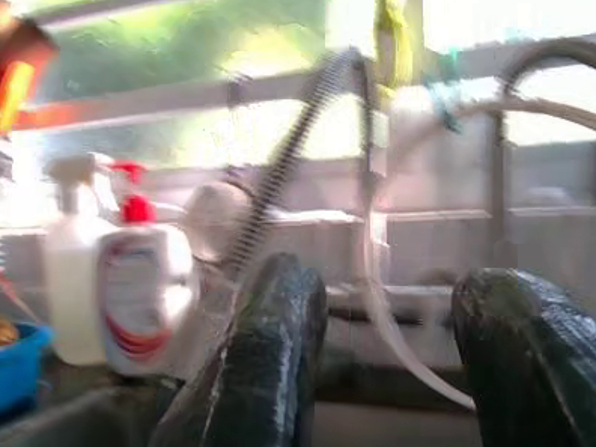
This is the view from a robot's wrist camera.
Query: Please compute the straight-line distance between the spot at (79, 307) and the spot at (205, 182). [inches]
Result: 6.4
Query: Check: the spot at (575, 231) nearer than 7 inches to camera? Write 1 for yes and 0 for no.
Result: 0
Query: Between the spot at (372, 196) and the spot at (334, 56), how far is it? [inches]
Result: 4.5
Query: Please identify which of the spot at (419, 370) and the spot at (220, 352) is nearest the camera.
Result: spot at (220, 352)
